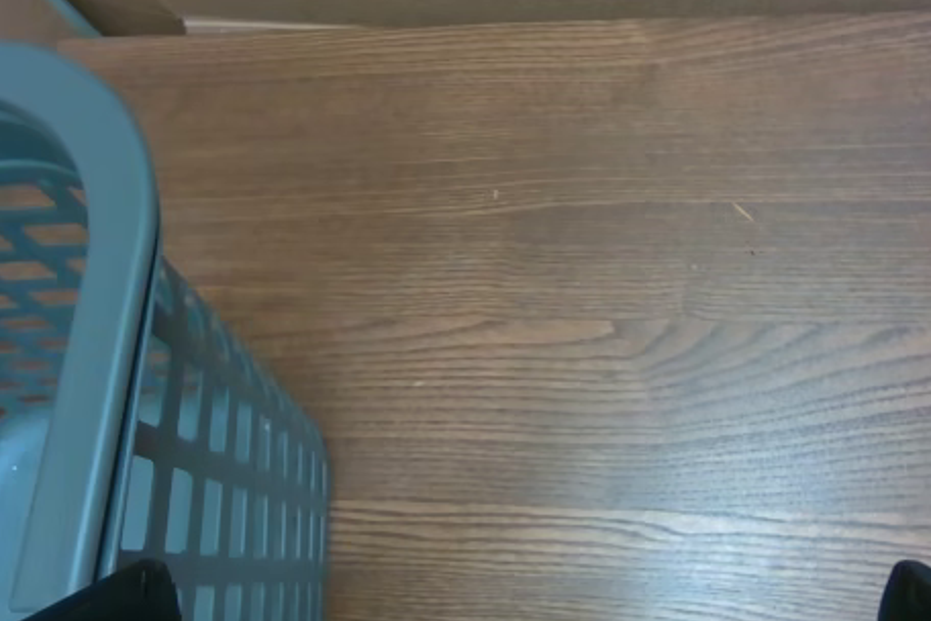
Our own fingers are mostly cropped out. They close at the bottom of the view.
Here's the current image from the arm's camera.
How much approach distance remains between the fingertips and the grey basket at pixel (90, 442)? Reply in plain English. Around 55 millimeters to go.
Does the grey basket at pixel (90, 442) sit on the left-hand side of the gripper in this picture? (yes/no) yes
